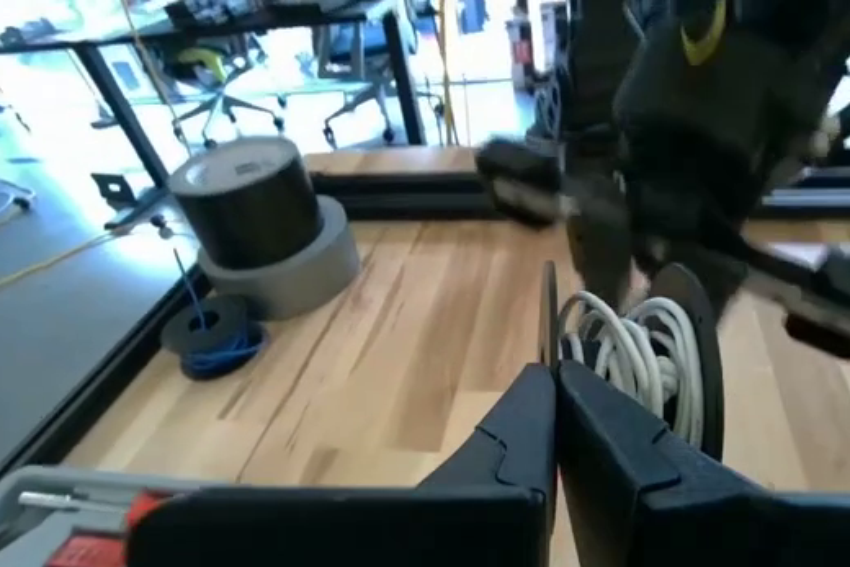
**Question:** will need to grip the black spool near [242, 187], how wide is it
Measure in cm. Reply in plain English.
**Answer:** Something like 10.3 cm.

**Question:** Camera-to-black spool near [242, 187] range, in cm? Reply in plain English.
**Answer:** It's 40.8 cm away.

